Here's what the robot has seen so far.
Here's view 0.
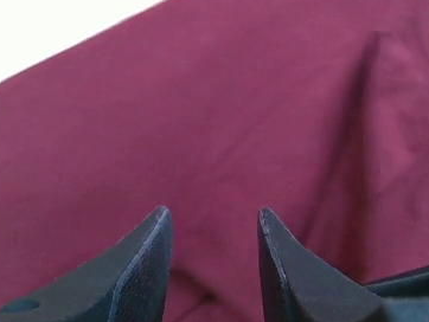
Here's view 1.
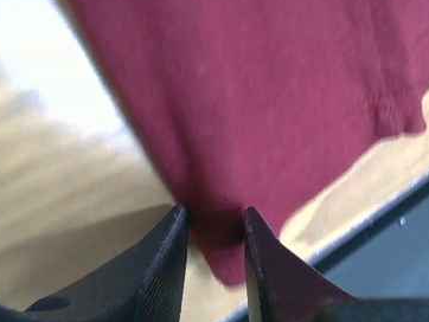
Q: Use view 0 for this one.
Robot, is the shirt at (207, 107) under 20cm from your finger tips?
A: Yes.
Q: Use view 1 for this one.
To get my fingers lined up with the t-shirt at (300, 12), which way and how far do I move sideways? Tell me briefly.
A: Something like 2.9cm right.
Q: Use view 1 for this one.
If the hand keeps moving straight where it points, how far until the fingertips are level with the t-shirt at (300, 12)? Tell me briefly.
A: 5.7cm.
